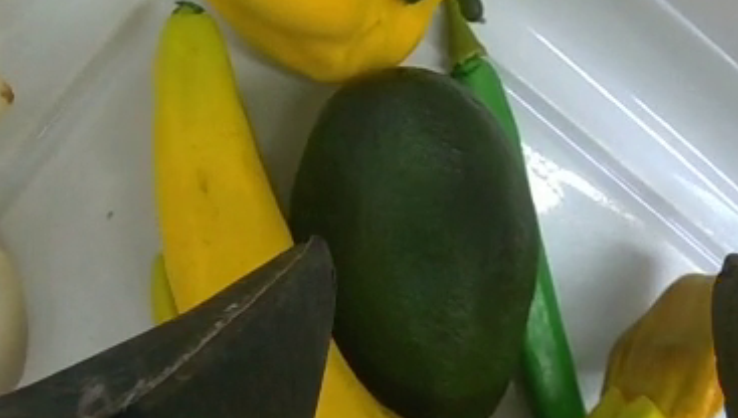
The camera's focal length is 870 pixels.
Figure out the depth difference between the point at (692, 95) and the closer point at (389, 175)
Use centimeters. Return JSON.
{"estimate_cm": 4.6}
Give the depth of the point at (592, 75) relative to the camera. Use centimeters. Return JSON.
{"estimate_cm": 25.3}
Could you check if the point at (469, 308) is closer to the camera than 38 centimetres? Return JSON.
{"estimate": true}
Camera distance of the point at (698, 378)? Use centimeters. Return JSON.
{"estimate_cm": 20.9}
The point at (551, 378) closer than 45 centimetres to the lens? Return JSON.
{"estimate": true}
For this image, is the point at (53, 358) less than 20 centimetres away from the camera? Return JSON.
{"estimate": false}
